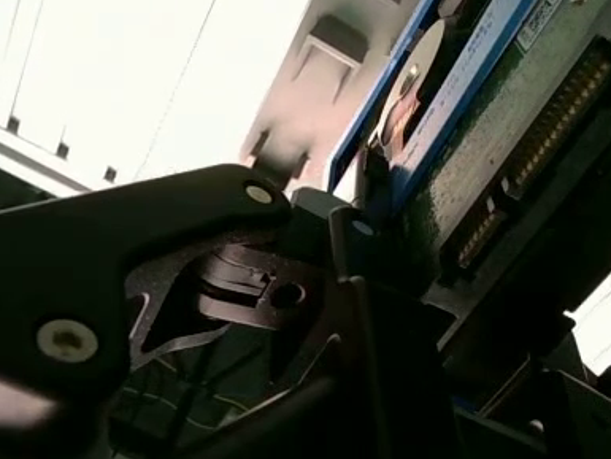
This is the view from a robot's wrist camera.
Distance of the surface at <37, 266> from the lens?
Looks like 8.0 centimeters.

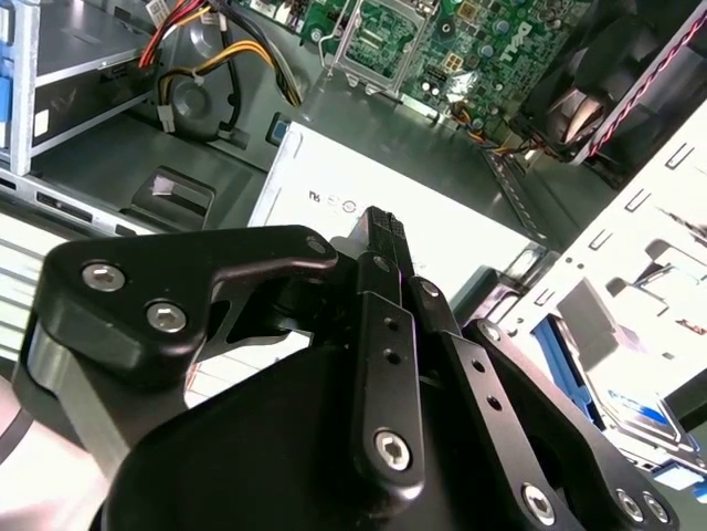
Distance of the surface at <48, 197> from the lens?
Looks like 20.7 centimeters.

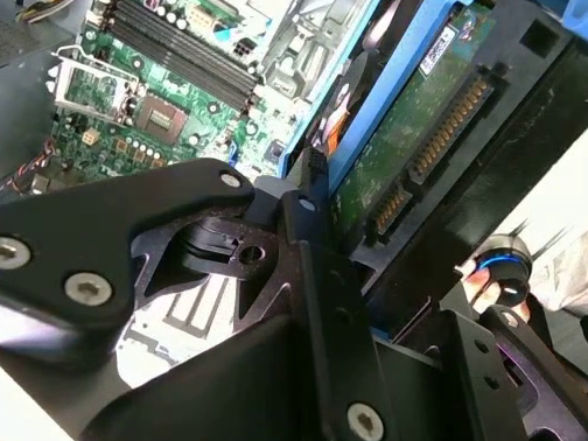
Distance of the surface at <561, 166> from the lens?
Looks like 42.8 centimeters.

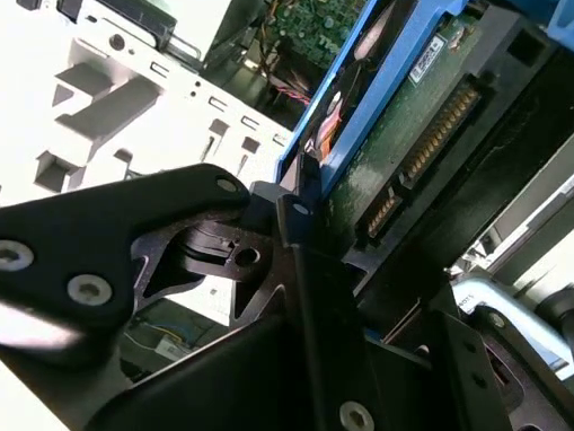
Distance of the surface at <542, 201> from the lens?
Looks like 28.7 centimeters.

